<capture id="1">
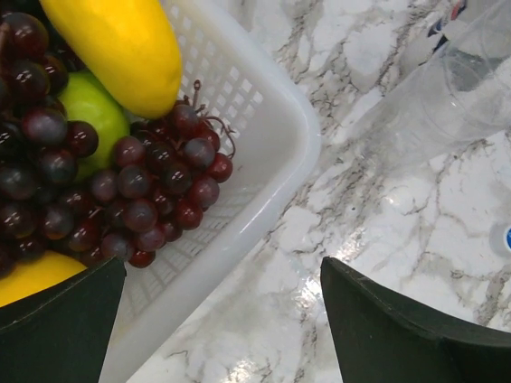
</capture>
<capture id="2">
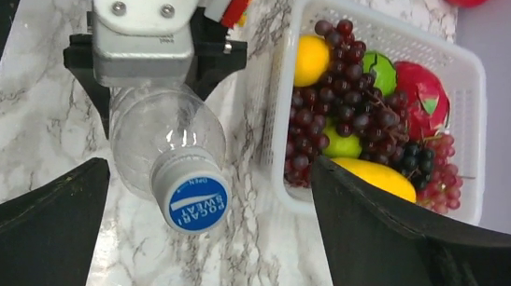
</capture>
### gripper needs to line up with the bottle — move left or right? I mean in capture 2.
left

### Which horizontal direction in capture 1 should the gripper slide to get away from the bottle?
left

